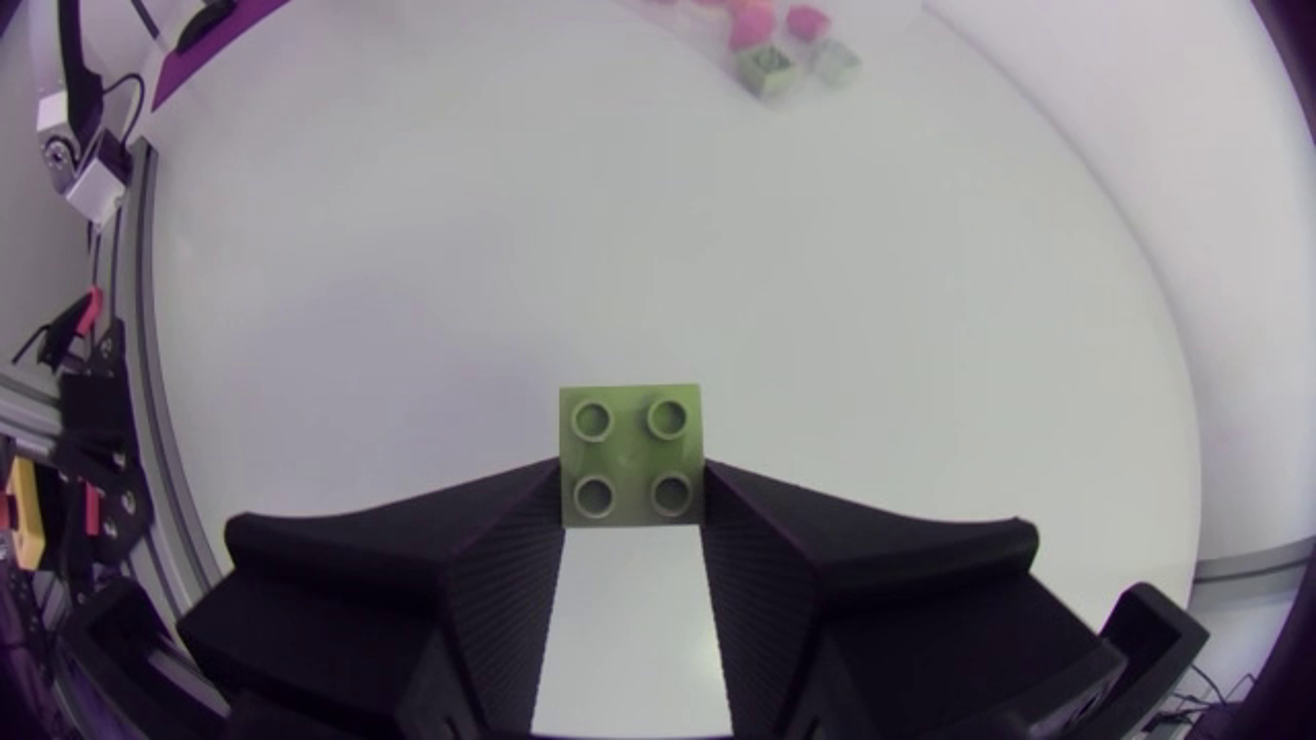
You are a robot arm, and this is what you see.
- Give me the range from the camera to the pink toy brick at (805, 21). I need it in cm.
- 23.0 cm.
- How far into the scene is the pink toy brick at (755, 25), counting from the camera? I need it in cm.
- 24.5 cm.
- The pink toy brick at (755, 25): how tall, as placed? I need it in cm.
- 7.0 cm.
